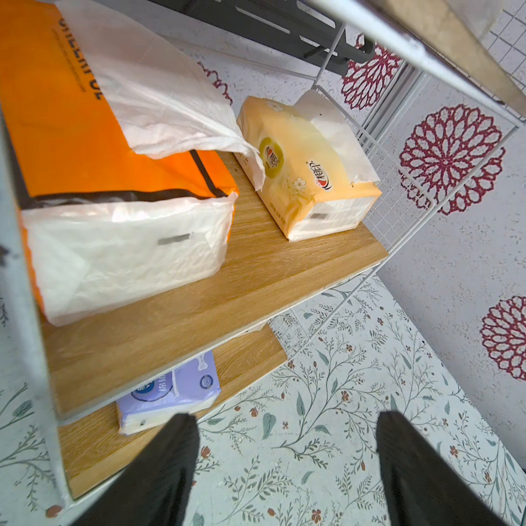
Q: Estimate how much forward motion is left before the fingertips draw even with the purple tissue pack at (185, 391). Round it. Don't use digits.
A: Sixteen centimetres.
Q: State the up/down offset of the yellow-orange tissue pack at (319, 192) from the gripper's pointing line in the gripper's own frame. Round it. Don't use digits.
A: Three centimetres up.
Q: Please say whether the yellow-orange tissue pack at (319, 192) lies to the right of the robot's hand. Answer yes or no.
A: Yes.
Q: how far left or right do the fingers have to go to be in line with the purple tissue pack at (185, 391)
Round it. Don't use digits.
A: Twelve centimetres left.
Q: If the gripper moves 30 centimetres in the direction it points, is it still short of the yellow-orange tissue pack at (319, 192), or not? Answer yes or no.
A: No.
